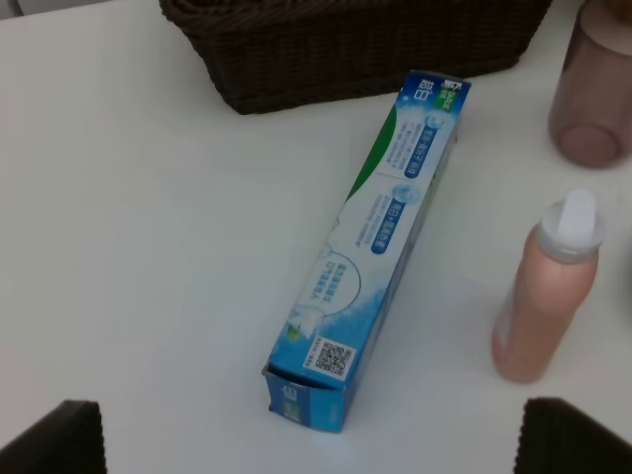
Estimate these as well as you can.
what's the forward distance to the toothpaste box at (374, 253) from the fingertips along the gripper's axis
(A) 36.7 cm
(B) 60.8 cm
(C) 22.1 cm
(D) 100.8 cm
C
How far should the end effector advance along its axis to be level with the pink pump bottle at (546, 296)?
(A) 16.6 cm
(B) 8.6 cm
(C) 4.5 cm
A
Are you pointing at the toothpaste box at (374, 253) closely enough that the miss is under 3 cm?
(A) No
(B) Yes
A
Please report the left/right offset of the pink pump bottle at (546, 296) from the gripper.
(A) left 11.2 cm
(B) right 11.2 cm
B
